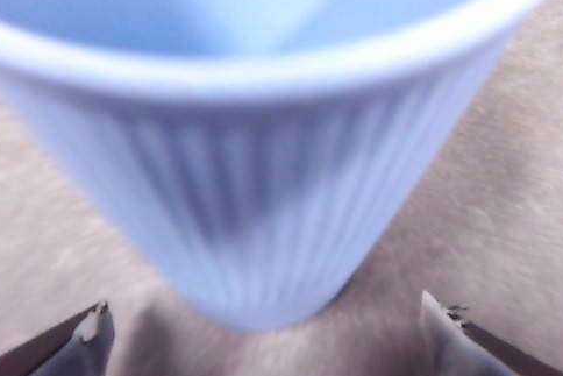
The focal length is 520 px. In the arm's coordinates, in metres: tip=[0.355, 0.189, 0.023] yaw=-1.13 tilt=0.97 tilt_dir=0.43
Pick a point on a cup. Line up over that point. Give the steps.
Cup: pixel (240, 170)
Where the gripper would land: (270, 316)
Error right in the image ≈ -0.005 m
Error up in the image ≈ -0.021 m, ignoring height (the point only appears above the landing spot because of the viewpoint)
Image right, in the arm's axes = (cos(yaw), sin(yaw)) = (cos(-1.13), sin(-1.13)) = (0.427, -0.904)
Image up, in the arm's axes = (-sin(yaw), cos(yaw)) = (0.904, 0.427)
Move = error right * image right + error up * image up = -0.005 * (0.427, -0.904) + (-0.021) * (0.904, 0.427) = (-0.021, -0.004) m
Goal = tip + move = (0.355, 0.189) + (-0.021, -0.004) = (0.334, 0.185) m
Length of the move = sqrt((-0.021)^2 + (-0.004)^2) = 0.021 m
Lined up before the move (within 0.02 m)? 0.021 >= 0.02, so no
